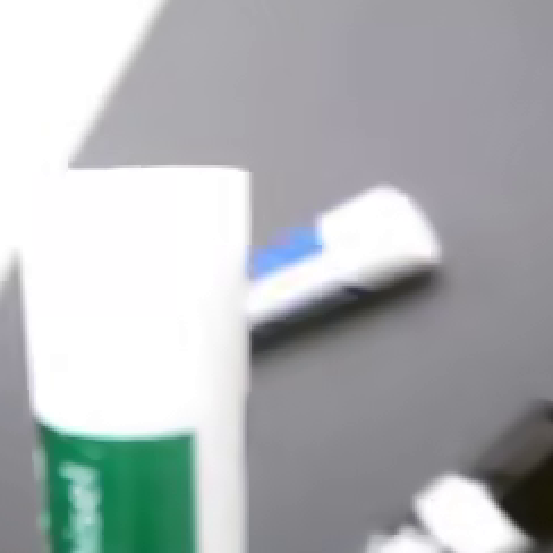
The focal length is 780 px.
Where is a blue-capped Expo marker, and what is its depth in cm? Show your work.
Position in the image: (341, 252)
Edges: (316, 221), (351, 302)
Span in the image = √((351 - 316)² + (302 - 221)²) = 88 px
True span ≈ 2.1 cm
Depth = focal length × true span / span in the image = 780 × 2.1 / 88 = 18.6 cm
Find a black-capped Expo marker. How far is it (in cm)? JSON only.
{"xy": [472, 533], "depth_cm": 15.0}
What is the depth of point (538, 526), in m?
0.147
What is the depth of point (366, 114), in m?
0.186
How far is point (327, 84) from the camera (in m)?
0.193
